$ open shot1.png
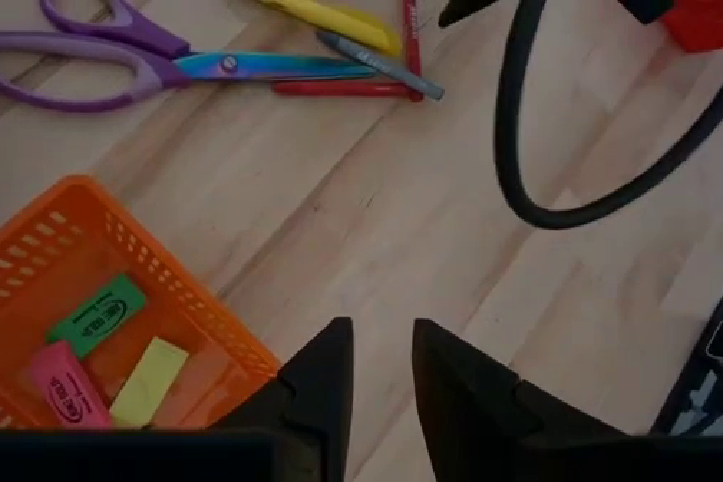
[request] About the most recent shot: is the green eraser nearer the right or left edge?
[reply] left
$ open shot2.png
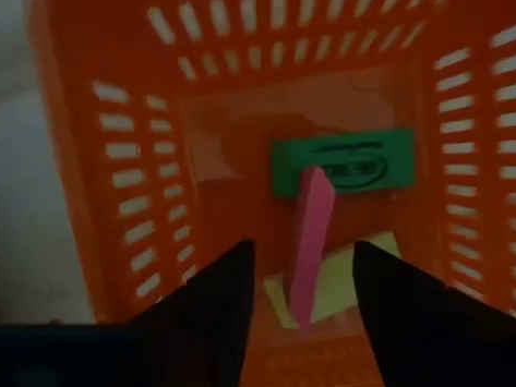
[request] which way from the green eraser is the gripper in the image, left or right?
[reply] left
